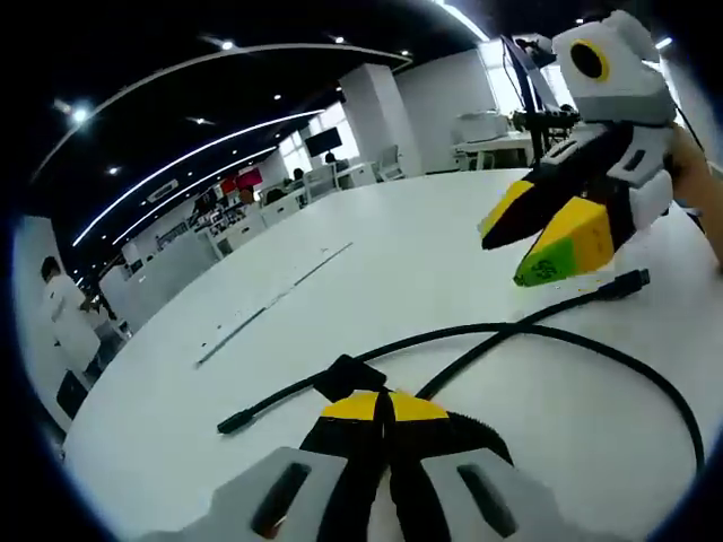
Looking through the camera, the surface at column 192, row 314 is about 14.6 in away.
When the surface at column 251, row 377 and the surface at column 428, row 188 are compared by camera distance, the farther is the surface at column 428, row 188.
The camera is separated from the surface at column 323, row 213 by 26.6 in.
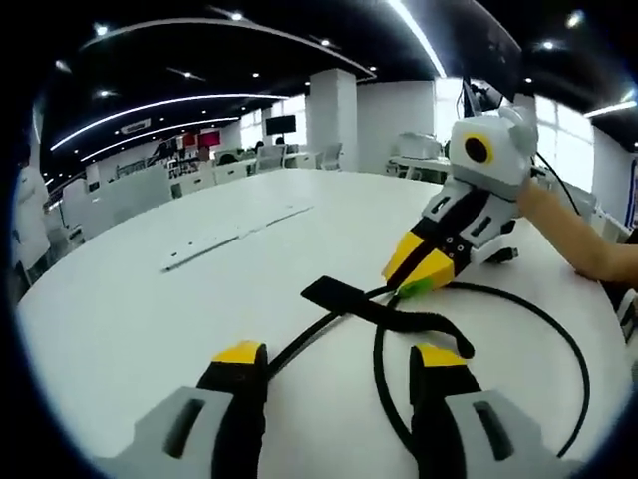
Looking through the camera, the surface at column 442, row 80 is about 132.3 in away.
When the surface at column 177, row 375 and the surface at column 240, row 91 are compared by camera distance, the farther is the surface at column 240, row 91.
The camera is separated from the surface at column 224, row 280 by 7.6 in.
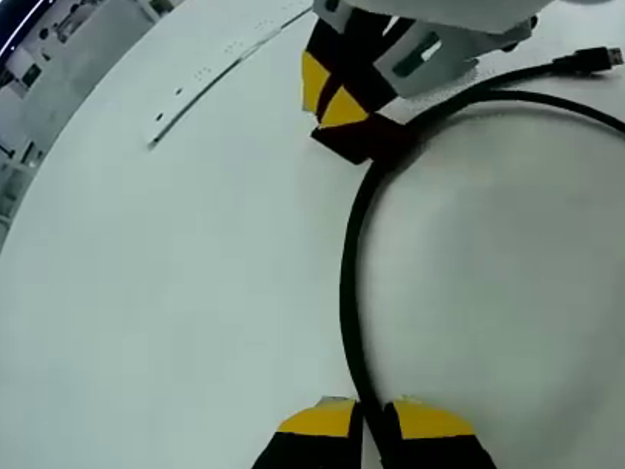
Looking through the camera, the surface at column 597, row 134 is about 4.6 in away.
When the surface at column 192, row 255 and the surface at column 385, row 84 are compared by camera distance, the farther is the surface at column 192, row 255.
The camera is separated from the surface at column 581, row 188 by 4.5 in.
